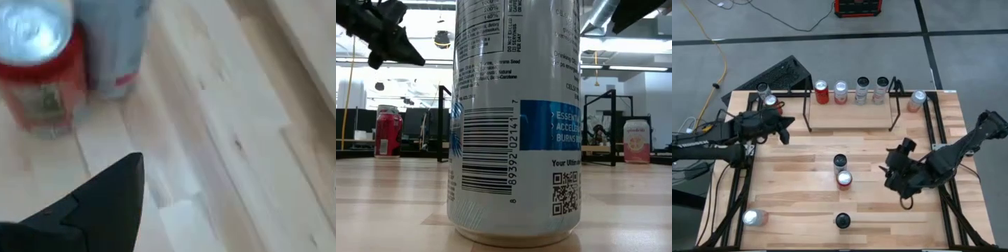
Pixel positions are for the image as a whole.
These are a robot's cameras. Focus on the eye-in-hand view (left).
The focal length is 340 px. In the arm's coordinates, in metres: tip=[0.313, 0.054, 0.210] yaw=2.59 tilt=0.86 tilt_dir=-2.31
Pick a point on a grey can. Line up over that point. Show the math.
Grey can: pixel (113, 7)
Spot straight below the gripper: (173, 245)
Offset right in the picture: about -0.062 m
Offset up in the picture: about 0.120 m
Picture right, in the arm's axes = (cos(yaw), sin(yaw)) = (cos(2.59), sin(2.59)) = (-0.852, 0.524)
Picture up, in the arm's axes = (-sin(yaw), cos(yaw)) = (-0.524, -0.852)
Move = offset right * picture right + offset up * picture up = -0.062 * (-0.852, 0.524) + 0.120 * (-0.524, -0.852) = (-0.010, -0.135) m
Goal = tip + move = (0.313, 0.054) + (-0.010, -0.135) = (0.303, -0.081) m
Length of the move = sqrt((-0.010)^2 + (-0.135)^2) = 0.135 m
Lined up before the move (within 0.02 m)? 0.135 >= 0.02, so no
